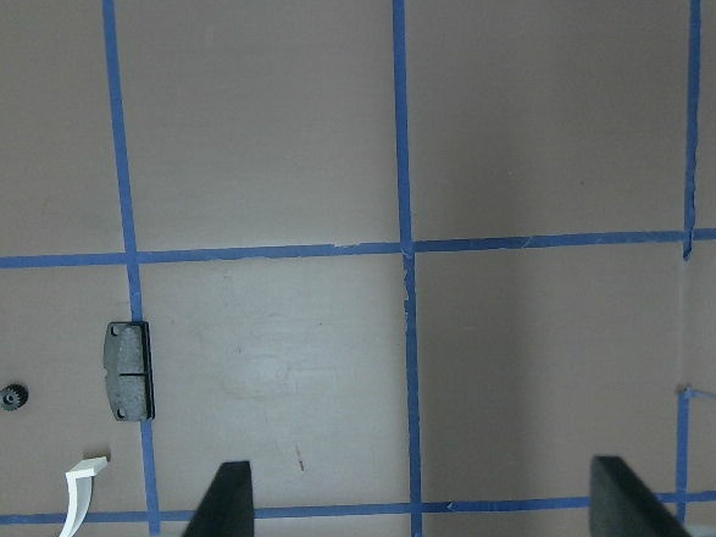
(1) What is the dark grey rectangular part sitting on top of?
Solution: a strip of blue tape
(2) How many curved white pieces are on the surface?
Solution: There is one curved white piece.
(3) What's the distance from my viewpoint to pixel (192,380), in centimeters? Reply in plain English.
Solution: In camera coordinates, pixel (192,380) has a depth of 51.9 centimeters.
(4) What's the camera's distance to the spot located at (131,369), in centimeters? Reply in plain English.
Solution: The spot located at (131,369) lies at roughly 51.2 centimeters from the camera.
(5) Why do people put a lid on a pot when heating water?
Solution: It traps heat so the water boils faster.
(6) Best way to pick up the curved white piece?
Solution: grip gently across its narrow body
(7) Say the depth of pixel (569,265). (Unit: centimeters) Reply in plain English.
Solution: Pixel (569,265) lies at roughly 48.8 centimeters from the camera.
(8) For this image, determine the depth of the gears located at (3,396). (Unit: centimeters) Reply in plain English.
Solution: The camera sees the gears located at (3,396) at a depth of 51.9 centimeters.
